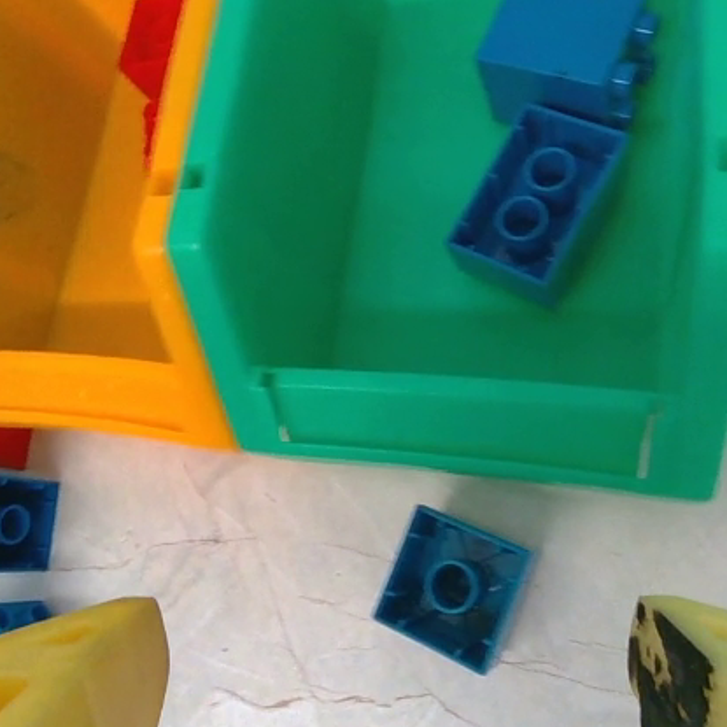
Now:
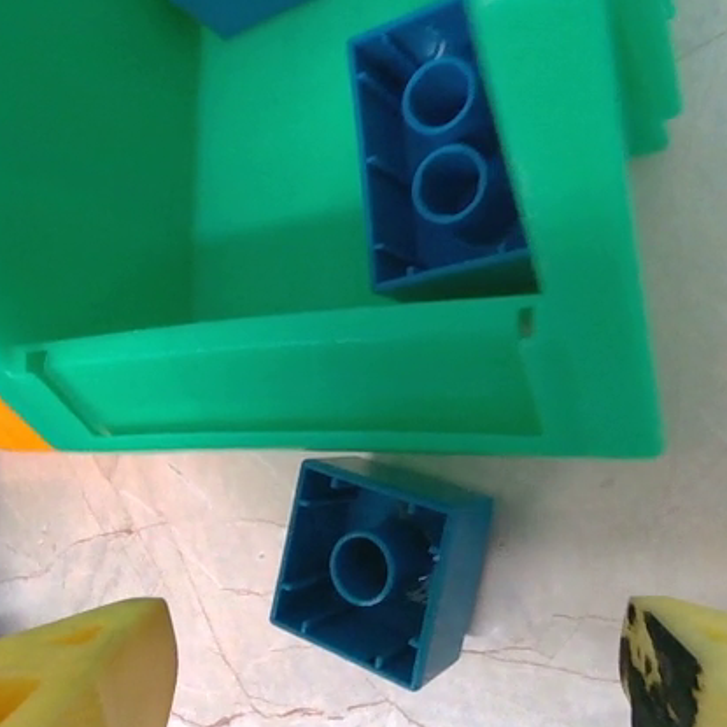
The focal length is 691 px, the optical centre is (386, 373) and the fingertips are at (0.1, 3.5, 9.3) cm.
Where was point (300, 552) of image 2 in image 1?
[404, 570]
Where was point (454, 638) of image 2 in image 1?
[501, 647]
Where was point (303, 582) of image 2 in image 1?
[403, 592]
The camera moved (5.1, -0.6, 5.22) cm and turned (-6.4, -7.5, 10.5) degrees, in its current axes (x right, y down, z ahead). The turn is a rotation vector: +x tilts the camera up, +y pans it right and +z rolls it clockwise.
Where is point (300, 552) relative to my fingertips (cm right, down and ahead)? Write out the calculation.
In image 1: (404, 570)
Lens distortion: small
Corrected for the turn = (404, 570) rotated by (6.4, 7.5, -10.5) degrees = (522, 477)
Shift in x = 522 - 300 = 222 px
Pixels from centre = 522 - 386 = 136 px
Depth = (focal length * move right - pixels from centre * move ahead) / shift = (691 * 5.1 - 136 * 5.22) / 222 = (3524.1 - 709.92) / 222 = 2814.18 / 222 = 12.7 cm
Right of the camera = (x - centre x) * depth / focal length = (300 - 386) * 12.7 / 691 = -1.6 cm
Down from the camera = (y - centre y) * depth / focal length = (552 - 373) * 12.7 / 691 = 3.3 cm
Offset = (right, down, depth) - fingertips = (-1.6, 3.3, 12.7) - (0.1, 3.5, 9.3) = (-1.7, -0.2, 3.4) cm
Between the fingers? no
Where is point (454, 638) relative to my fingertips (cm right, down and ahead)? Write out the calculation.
In image 1: (501, 647)
Lens distortion: small
Corrected for the turn = (501, 647) rotated by (6.4, 7.5, -10.5) degrees = (632, 536)
Shift in x = 632 - 454 = 178 px
Pixels from centre = 632 - 386 = 246 px
Depth = (focal length * move right - pixels from centre * move ahead) / shift = (691 * 5.1 - 246 * 5.22) / 178 = (3524.1 - 1284.12) / 178 = 2239.98 / 178 = 12.6 cm
Right of the camera = (x - centre x) * depth / focal length = (454 - 386) * 12.6 / 691 = 1.2 cm
Down from the camera = (y - centre y) * depth / focal length = (638 - 373) * 12.6 / 691 = 4.8 cm
Offset = (right, down, depth) - fingertips = (1.2, 4.8, 12.6) - (0.1, 3.5, 9.3) = (1.1, 1.3, 3.3) cm
Between the fingers? no
